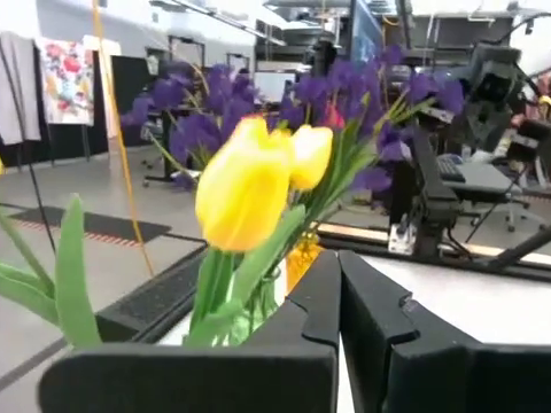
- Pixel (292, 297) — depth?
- In this image, the depth of pixel (292, 297) is roughly 0.075 m.
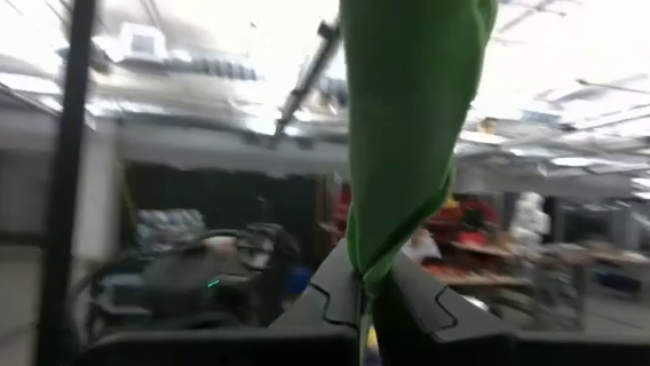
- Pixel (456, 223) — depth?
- In this image, the depth of pixel (456, 223) is roughly 4.606 m.
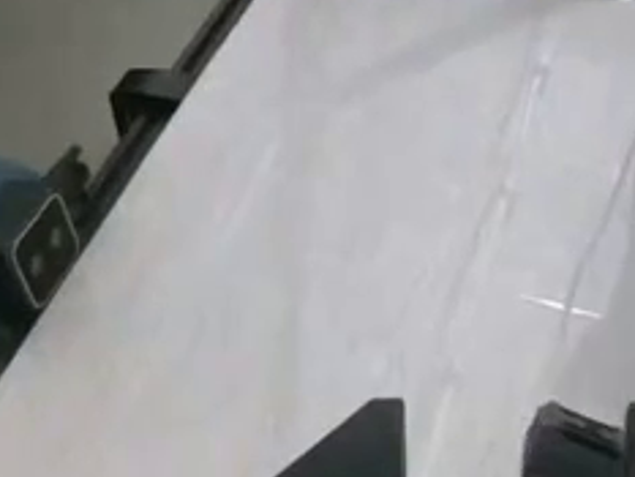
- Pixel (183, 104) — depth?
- In this image, the depth of pixel (183, 104) is roughly 0.542 m.
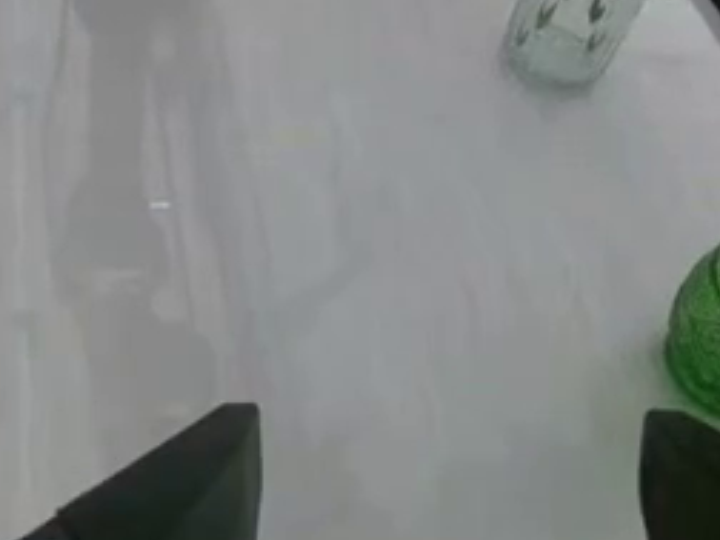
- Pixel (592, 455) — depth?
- In this image, the depth of pixel (592, 455) is roughly 0.381 m.
